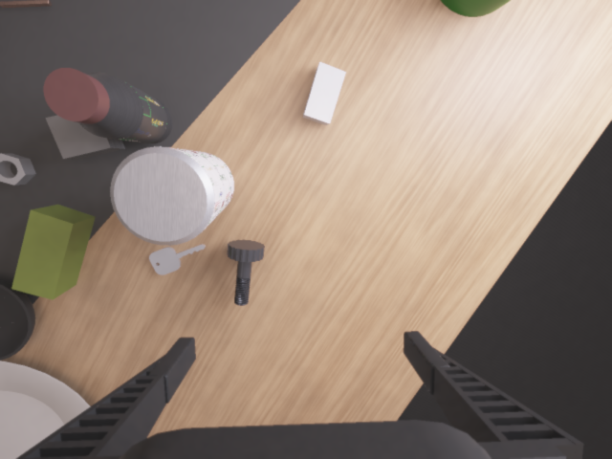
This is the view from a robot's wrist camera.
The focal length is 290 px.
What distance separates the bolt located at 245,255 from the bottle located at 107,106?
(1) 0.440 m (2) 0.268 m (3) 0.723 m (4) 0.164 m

(4) 0.164 m

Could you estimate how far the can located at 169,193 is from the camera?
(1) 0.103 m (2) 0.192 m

(2) 0.192 m

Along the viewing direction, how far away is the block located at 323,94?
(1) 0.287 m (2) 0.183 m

(1) 0.287 m

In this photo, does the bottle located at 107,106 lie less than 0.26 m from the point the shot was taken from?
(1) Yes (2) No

(1) Yes

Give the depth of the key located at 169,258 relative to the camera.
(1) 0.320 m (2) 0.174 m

(1) 0.320 m

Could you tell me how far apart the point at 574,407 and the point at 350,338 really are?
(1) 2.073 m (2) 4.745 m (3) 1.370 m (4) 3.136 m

(1) 2.073 m

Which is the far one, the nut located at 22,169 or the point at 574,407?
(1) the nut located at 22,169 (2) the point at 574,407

(2) the point at 574,407

